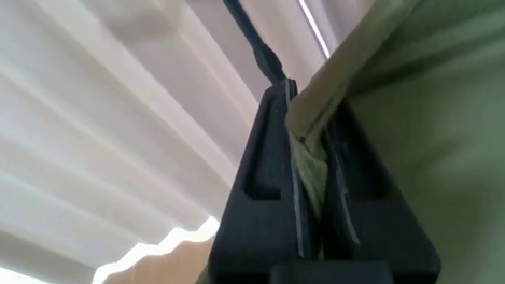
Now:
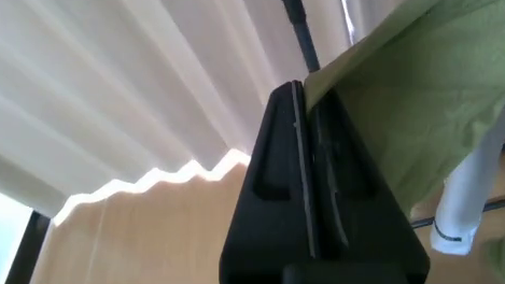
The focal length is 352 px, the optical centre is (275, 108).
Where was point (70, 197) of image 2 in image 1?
[98, 269]
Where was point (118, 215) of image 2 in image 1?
[147, 280]
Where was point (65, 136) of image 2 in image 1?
[86, 213]
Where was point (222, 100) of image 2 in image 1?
[229, 155]
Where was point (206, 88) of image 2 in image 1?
[212, 147]
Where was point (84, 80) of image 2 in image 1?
[98, 159]
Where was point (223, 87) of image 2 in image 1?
[228, 144]
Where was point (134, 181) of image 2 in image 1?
[157, 243]
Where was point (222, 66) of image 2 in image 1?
[223, 125]
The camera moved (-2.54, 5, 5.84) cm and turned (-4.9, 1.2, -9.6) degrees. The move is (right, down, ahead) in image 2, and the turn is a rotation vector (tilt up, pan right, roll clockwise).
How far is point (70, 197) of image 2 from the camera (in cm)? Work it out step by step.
Match in image 1: (98, 269)
Lens distortion: small
Without the rotation = (98, 269) rotated by (4.9, -1.2, 9.6) degrees = (73, 204)
Parallax in y = 204 − 197 = 7 px, too small to triangulate
Depth ≈ 143.7 cm
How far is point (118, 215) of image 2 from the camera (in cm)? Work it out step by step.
Match in image 1: (147, 280)
Lens distortion: small
Without the rotation = (147, 280) rotated by (4.9, -1.2, 9.6) degrees = (119, 222)
Parallax in y = 222 − 215 = 7 px, too small to triangulate
Depth ≈ 135.1 cm
